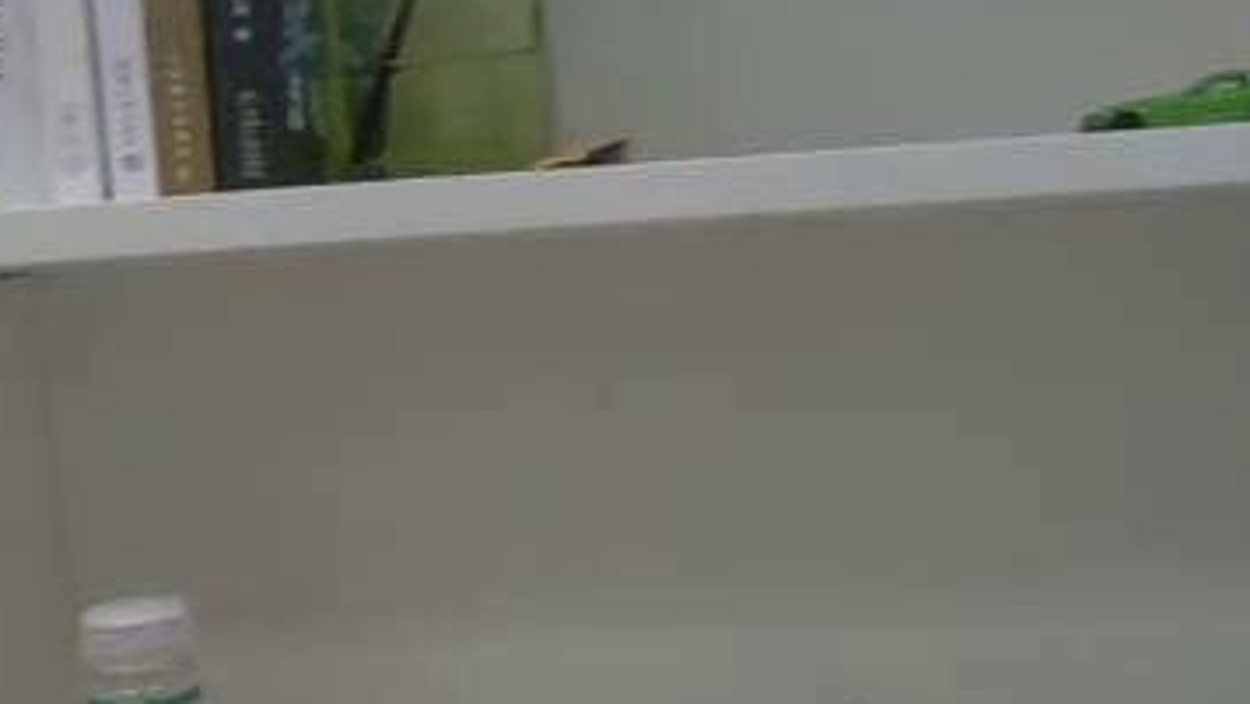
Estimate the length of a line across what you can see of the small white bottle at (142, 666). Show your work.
Actual span ≈ 3.9 cm
Edges: (86, 673), (197, 661)
Apparent span = sqrt((197 - 86)^2 + (673 - 661)^2) = 112 px
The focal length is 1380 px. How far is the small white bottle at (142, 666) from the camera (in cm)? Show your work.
Depth = focal length * actual span / apparent span = 1380 * 3.9 / 112 = 48.1 cm
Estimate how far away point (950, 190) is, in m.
0.423
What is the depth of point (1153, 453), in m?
0.661
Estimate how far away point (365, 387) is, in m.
0.681
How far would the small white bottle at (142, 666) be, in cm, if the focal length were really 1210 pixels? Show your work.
Depth = focal length * actual span / apparent span = 1210 * 3.9 / 112 = 42.1 cm
